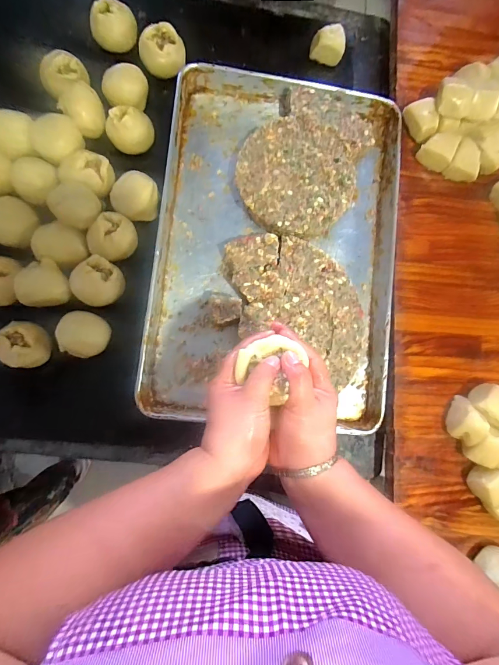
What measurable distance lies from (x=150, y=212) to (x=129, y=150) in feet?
0.40

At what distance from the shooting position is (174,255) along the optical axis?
1.970 feet

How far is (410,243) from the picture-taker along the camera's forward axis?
0.61 meters

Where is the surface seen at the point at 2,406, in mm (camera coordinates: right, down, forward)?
(-406, 122, 569)

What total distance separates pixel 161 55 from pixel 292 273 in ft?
1.47

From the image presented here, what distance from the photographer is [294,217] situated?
0.58 metres

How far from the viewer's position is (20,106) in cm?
66.4

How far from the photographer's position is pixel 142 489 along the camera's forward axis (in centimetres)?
29.4

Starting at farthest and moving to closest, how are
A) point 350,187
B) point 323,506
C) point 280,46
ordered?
1. point 280,46
2. point 350,187
3. point 323,506

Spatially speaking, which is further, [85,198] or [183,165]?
[183,165]

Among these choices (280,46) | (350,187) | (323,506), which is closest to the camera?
(323,506)

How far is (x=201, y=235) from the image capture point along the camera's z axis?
61.4 cm

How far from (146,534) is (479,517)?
57.2 cm

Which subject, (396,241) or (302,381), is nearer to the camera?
(302,381)

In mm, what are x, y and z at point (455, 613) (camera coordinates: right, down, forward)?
(155, 211, 257)

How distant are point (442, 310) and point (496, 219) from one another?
212mm

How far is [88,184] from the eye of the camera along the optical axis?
554 mm

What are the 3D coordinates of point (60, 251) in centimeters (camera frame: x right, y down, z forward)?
(-30.4, -13.1, 55.5)

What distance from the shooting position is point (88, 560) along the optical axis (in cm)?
25.9

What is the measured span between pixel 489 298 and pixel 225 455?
22.37 inches

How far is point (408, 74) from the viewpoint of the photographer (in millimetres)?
652

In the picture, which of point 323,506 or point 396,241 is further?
point 396,241

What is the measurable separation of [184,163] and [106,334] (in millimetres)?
331
